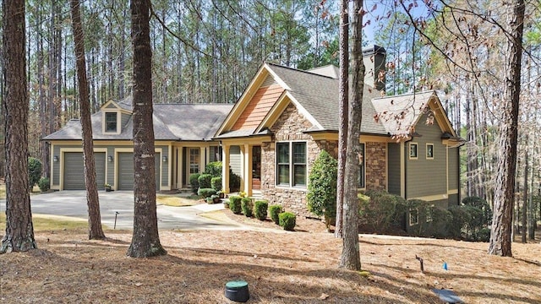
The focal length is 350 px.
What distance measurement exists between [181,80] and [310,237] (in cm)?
2594

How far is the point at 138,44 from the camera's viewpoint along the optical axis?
510 centimetres

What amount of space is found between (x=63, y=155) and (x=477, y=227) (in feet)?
69.2

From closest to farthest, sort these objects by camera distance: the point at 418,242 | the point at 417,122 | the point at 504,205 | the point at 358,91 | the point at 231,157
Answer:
the point at 358,91
the point at 504,205
the point at 418,242
the point at 417,122
the point at 231,157

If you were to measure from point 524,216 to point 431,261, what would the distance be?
50.7ft

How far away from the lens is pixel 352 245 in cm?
485

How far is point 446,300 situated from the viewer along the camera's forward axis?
4.10m

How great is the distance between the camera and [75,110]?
34938 mm

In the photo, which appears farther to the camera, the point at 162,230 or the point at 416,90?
the point at 162,230

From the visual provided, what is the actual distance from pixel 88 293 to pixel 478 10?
7.70 metres

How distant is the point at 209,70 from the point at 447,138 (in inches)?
877

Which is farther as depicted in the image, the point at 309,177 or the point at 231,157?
the point at 231,157

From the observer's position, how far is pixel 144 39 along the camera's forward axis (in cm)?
517

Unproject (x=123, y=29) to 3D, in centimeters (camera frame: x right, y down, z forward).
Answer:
(-311, -261, 735)

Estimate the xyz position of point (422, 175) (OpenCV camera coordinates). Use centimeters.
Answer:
(609, 93, 1391)

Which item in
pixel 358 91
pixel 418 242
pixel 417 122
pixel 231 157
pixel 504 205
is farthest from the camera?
pixel 231 157

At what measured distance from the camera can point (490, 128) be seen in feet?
58.1

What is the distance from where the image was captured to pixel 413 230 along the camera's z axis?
13008mm

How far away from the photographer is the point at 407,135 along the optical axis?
5.53 metres

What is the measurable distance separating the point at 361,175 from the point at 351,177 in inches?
315

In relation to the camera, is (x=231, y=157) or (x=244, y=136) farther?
(x=231, y=157)

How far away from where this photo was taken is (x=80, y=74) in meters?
6.76

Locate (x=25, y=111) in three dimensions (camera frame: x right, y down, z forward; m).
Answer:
(-3.85, -0.63, 5.45)
